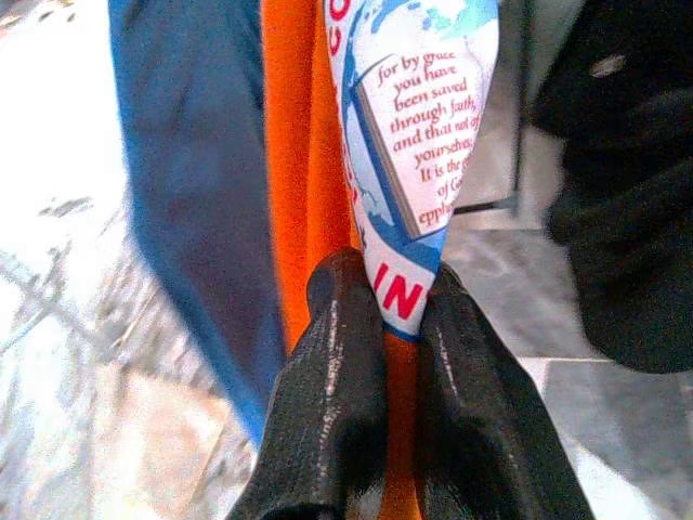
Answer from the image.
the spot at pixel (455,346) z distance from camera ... 0.062 m
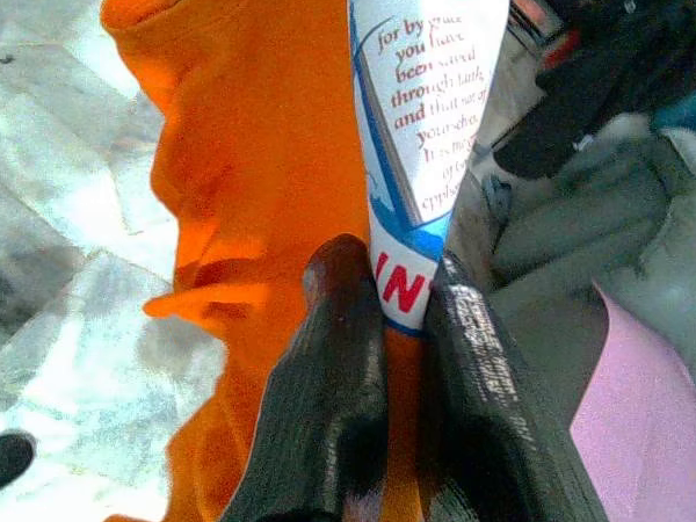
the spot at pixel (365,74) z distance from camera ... 0.063 m
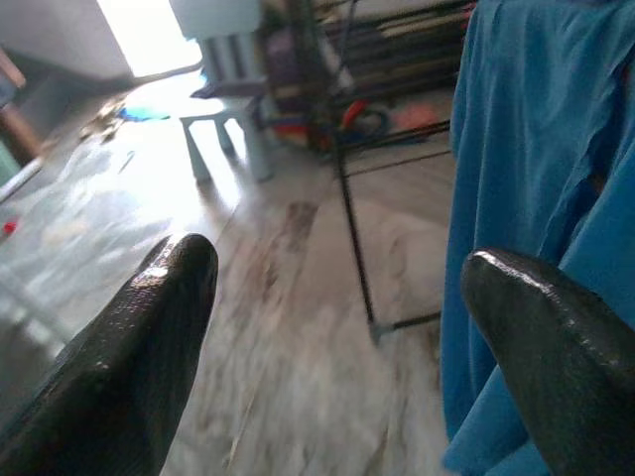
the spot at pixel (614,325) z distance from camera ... 0.063 m
